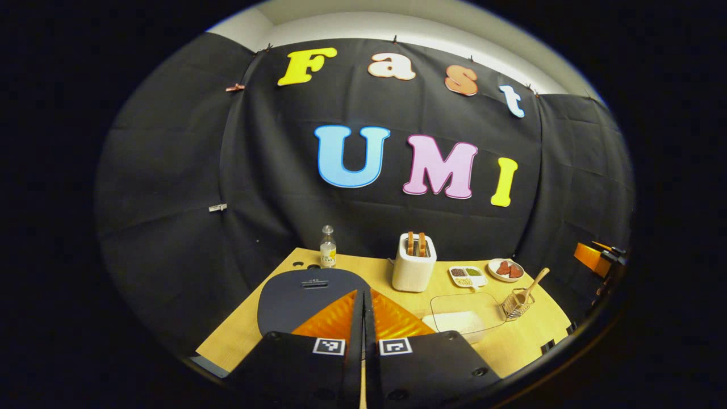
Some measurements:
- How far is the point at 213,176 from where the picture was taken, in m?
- I'd say 0.674 m.
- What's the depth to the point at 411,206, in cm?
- 79.6 cm, roughly.
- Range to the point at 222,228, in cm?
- I'd estimate 75.8 cm.
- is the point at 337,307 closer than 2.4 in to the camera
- no
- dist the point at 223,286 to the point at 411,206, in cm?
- 111.2 cm or so.
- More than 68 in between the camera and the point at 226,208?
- no
